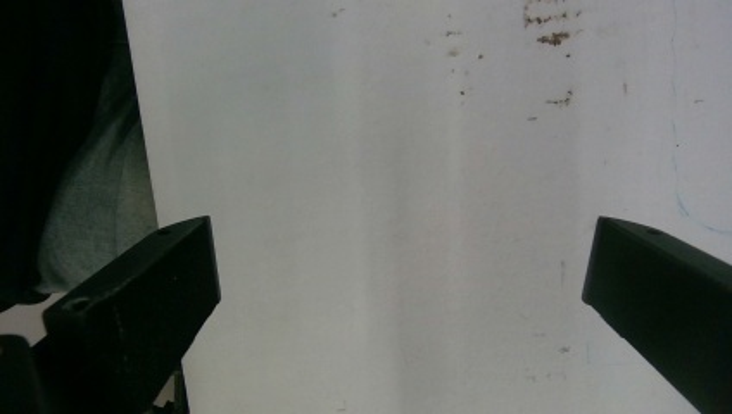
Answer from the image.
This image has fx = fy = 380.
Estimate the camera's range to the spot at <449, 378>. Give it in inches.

8.9in

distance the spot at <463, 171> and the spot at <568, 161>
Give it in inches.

2.3in

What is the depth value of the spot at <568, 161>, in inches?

8.1in

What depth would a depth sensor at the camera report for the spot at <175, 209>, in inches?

8.8in

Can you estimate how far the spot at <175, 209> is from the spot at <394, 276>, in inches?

5.4in

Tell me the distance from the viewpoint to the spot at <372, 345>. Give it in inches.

8.9in

